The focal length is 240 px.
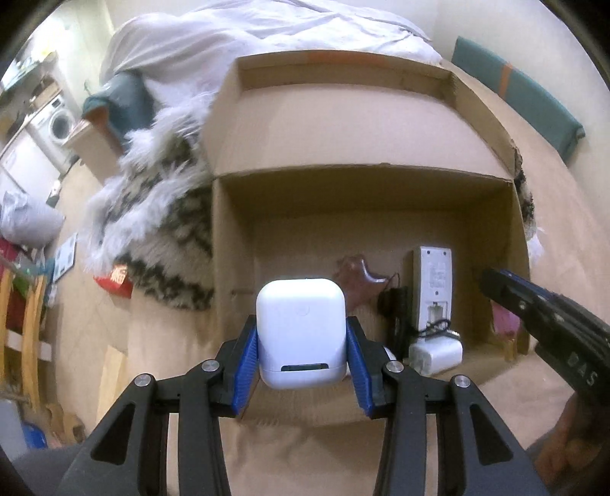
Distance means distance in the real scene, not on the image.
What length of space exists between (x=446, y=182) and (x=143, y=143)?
0.353 m

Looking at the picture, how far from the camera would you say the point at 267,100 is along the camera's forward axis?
0.210 meters

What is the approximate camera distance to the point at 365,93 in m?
0.217

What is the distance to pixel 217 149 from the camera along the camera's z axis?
16.2 centimetres

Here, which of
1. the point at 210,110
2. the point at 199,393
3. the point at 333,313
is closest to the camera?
the point at 199,393

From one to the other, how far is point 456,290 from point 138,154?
44.3 cm

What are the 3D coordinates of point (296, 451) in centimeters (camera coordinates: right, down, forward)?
(-0.7, 20.4, 18.8)

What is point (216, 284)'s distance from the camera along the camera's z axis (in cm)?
14.6

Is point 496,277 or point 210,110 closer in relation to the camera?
point 496,277

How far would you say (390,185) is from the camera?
0.187m

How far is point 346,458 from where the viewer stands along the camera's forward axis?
18.2 cm

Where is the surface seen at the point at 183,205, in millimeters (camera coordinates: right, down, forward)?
(-119, -53, 208)

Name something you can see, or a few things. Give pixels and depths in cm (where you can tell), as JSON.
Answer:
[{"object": "white charger", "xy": [437, 352], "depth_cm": 17.8}, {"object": "red packet", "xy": [114, 280], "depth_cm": 67.9}, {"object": "white remote", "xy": [432, 289], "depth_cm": 22.5}, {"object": "white duvet", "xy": [266, 34]}, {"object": "open cardboard box", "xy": [358, 129], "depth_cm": 17.6}, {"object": "white earbud case", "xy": [300, 332], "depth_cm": 9.8}]

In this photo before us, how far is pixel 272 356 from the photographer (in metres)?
0.095

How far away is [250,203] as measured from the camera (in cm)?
20.5

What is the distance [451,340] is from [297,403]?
155 millimetres

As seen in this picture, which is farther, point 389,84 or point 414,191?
point 389,84

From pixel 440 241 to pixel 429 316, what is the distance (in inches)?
3.70
